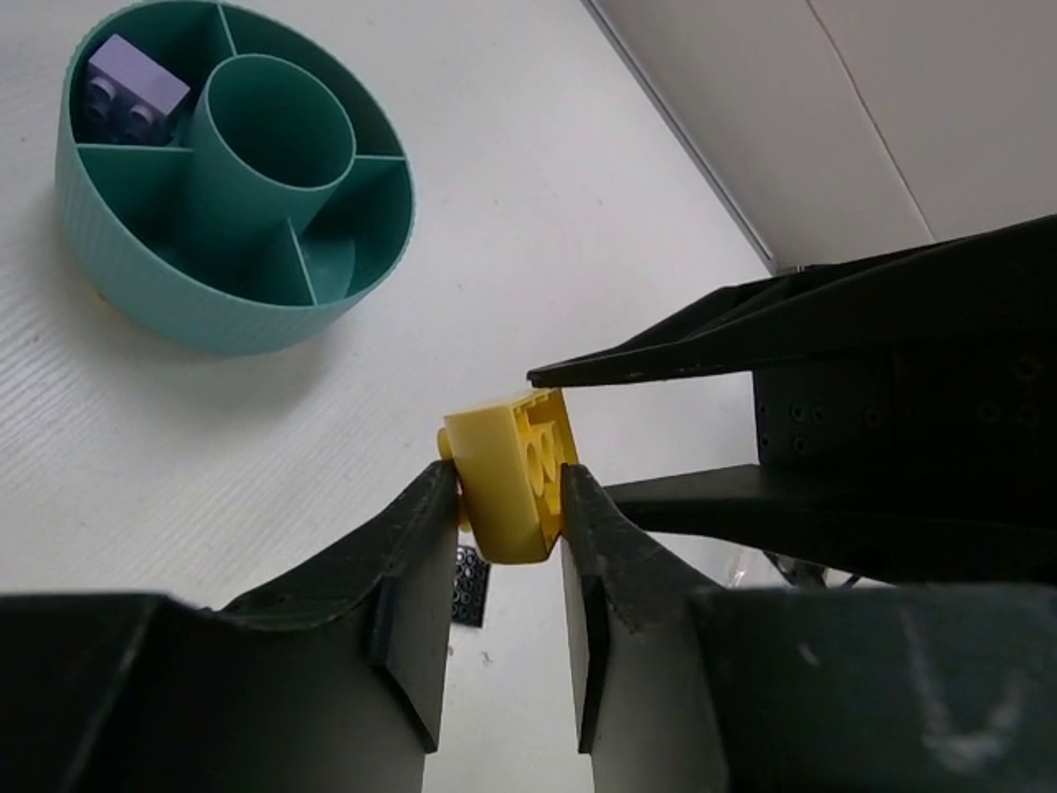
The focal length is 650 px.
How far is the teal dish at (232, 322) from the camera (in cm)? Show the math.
Real size ≈ 15.2 cm
Edge pixels: (55, 178), (412, 178)
Size in the image = 412 - 55 = 357 px
Distance = focal length * real size / size in the image = 650 * 15.2 / 357 = 27.7 cm
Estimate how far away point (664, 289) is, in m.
0.616
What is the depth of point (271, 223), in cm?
28.4
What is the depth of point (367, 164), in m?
0.322
